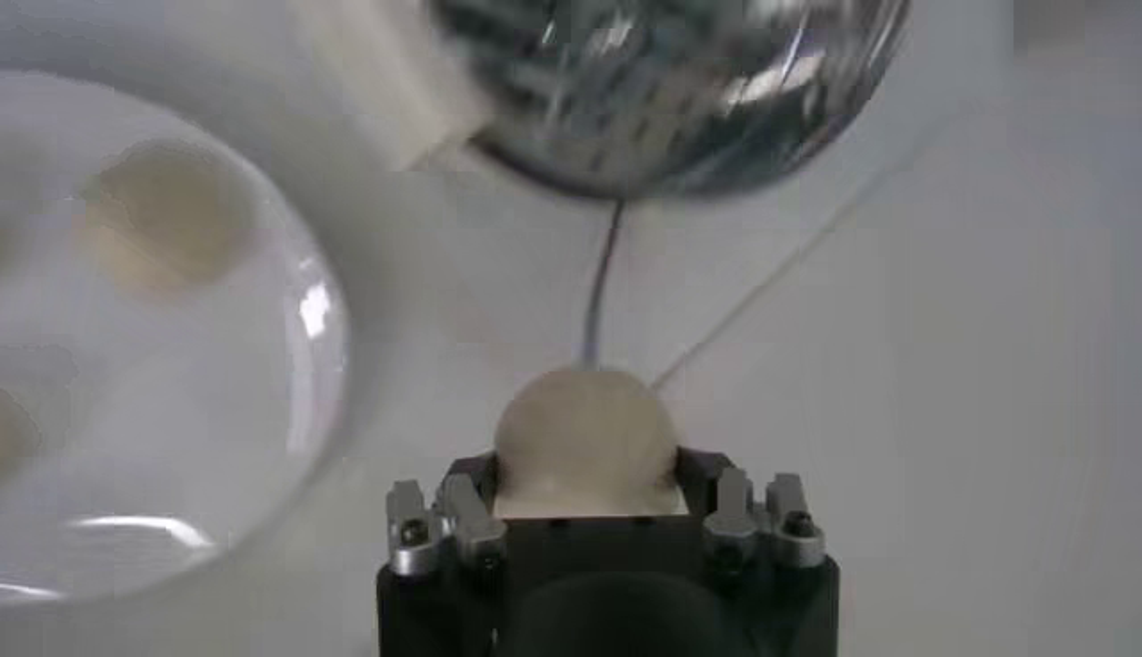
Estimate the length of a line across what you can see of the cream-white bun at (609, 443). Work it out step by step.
Actual span ≈ 7.5 cm
Edge pixels: (495, 443), (678, 443)
Apparent span = 678 − 495 = 183 px
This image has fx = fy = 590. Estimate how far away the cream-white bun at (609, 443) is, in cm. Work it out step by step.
Distance = focal length × actual span ÷ apparent span = 590 × 7.5 ÷ 183 = 24.2 cm
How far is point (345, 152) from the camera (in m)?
0.41
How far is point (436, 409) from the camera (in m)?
0.48
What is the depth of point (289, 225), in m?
0.39
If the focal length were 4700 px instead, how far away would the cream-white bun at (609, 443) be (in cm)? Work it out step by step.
Distance = focal length × actual span ÷ apparent span = 4700 × 7.5 ÷ 183 = 192.6 cm
